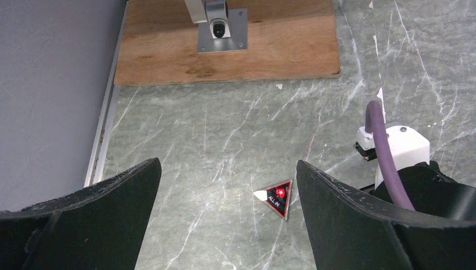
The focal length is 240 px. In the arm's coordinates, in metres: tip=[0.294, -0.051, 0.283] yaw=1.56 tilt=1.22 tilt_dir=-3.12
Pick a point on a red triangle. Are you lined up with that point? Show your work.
Red triangle: at (277, 198)
Where the gripper would land, going straight down: (248, 199)
Error right in the image ≈ 0.047 m
Error up in the image ≈ 0.002 m
Image right, in the arm's axes = (cos(yaw), sin(yaw)) = (cos(1.56), sin(1.56)) = (0.011, 1.000)
Image up, in the arm's axes = (-sin(yaw), cos(yaw)) = (-1.000, 0.011)
Move = error right × image right + error up × image up = 0.047 × (0.011, 1.000) + 0.002 × (-1.000, 0.011) = (-0.001, 0.047) m
New position = tip + move = (0.294, -0.051) + (-0.001, 0.047) = (0.293, -0.004) m
Distance to move = √((-0.001)² + 0.047²) = 0.047 m
Lined up (within 0.02 m)? 0.047 ≥ 0.02, so no
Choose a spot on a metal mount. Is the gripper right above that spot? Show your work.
Metal mount: at (220, 28)
Where the gripper would land, going straight down: (248, 199)
Error right in the image ≈ -0.046 m
Error up in the image ≈ 0.296 m
Image right, in the arm's axes = (cos(yaw), sin(yaw)) = (cos(1.56), sin(1.56)) = (0.011, 1.000)
Image up, in the arm's axes = (-sin(yaw), cos(yaw)) = (-1.000, 0.011)
Move = error right × image right + error up × image up = -0.046 × (0.011, 1.000) + 0.296 × (-1.000, 0.011) = (-0.297, -0.043) m
New position = tip + move = (0.294, -0.051) + (-0.297, -0.043) = (-0.003, -0.094) m
Distance to move = √((-0.297)² + (-0.043)²) = 0.300 m
Lined up (within 0.02 m)? 0.300 ≥ 0.02, so no
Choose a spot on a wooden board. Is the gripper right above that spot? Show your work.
Wooden board: at (224, 55)
Where the gripper would land, going straight down: (248, 199)
Error right in the image ≈ -0.044 m
Error up in the image ≈ 0.270 m
Image right, in the arm's axes = (cos(yaw), sin(yaw)) = (cos(1.56), sin(1.56)) = (0.011, 1.000)
Image up, in the arm's axes = (-sin(yaw), cos(yaw)) = (-1.000, 0.011)
Move = error right × image right + error up × image up = -0.044 × (0.011, 1.000) + 0.270 × (-1.000, 0.011) = (-0.270, -0.041) m
New position = tip + move = (0.294, -0.051) + (-0.270, -0.041) = (0.024, -0.092) m
Distance to move = √((-0.270)² + (-0.041)²) = 0.273 m
Lined up (within 0.02 m)? 0.273 ≥ 0.02, so no
